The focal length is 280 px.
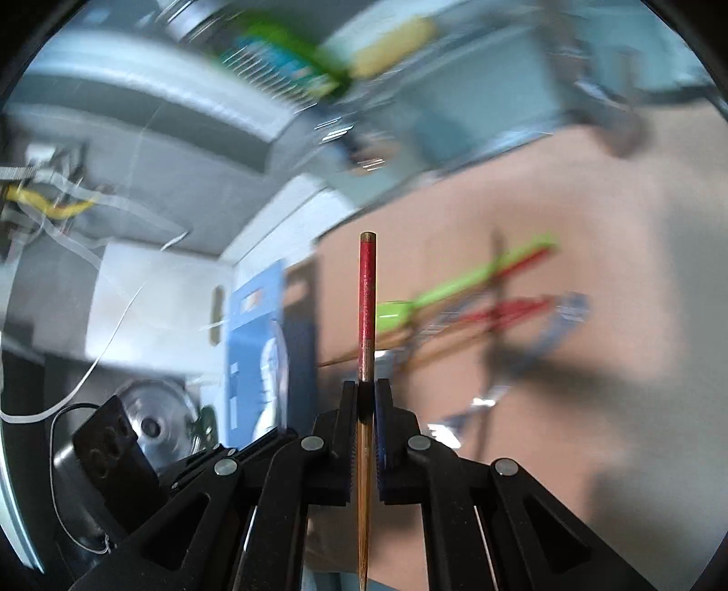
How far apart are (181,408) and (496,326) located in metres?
0.82

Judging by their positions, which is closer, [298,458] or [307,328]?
[298,458]

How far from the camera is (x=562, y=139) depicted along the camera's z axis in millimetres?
150

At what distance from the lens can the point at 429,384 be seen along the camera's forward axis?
8.26 inches

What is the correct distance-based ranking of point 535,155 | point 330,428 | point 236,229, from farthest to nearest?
point 236,229, point 535,155, point 330,428

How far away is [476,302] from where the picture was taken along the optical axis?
19.3 centimetres

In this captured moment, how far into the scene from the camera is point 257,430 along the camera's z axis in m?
0.39

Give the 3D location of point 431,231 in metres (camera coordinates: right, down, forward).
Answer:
(0.056, -0.074, 0.233)

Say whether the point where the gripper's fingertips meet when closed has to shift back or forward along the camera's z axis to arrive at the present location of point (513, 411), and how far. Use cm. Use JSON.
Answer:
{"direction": "forward", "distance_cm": 3.1}

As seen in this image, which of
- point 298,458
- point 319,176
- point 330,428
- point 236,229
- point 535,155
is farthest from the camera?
point 236,229

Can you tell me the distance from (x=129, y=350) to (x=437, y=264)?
604 mm

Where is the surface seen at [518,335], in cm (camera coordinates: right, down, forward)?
(10.1, 1.3, 16.8)

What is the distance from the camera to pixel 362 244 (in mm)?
115

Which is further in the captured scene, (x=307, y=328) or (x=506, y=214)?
(x=307, y=328)

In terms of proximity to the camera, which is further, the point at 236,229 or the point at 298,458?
the point at 236,229

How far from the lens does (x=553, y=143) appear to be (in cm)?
15.6

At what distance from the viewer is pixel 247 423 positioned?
0.39 metres

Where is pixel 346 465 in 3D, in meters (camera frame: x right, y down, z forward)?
(-0.006, 0.043, 0.073)

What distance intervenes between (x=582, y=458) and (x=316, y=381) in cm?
27.0

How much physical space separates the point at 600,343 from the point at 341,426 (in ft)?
0.51

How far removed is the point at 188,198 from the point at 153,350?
0.32 meters

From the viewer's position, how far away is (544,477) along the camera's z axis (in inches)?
5.22

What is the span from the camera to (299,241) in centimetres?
44.8

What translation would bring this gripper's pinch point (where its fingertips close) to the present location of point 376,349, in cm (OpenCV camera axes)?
(0.8, -0.7, 11.9)

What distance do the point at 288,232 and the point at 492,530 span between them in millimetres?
512

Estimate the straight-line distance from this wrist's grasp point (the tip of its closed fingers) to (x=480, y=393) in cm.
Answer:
9.4

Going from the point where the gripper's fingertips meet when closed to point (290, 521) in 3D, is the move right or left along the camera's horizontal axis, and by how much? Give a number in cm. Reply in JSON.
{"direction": "left", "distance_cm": 1.8}
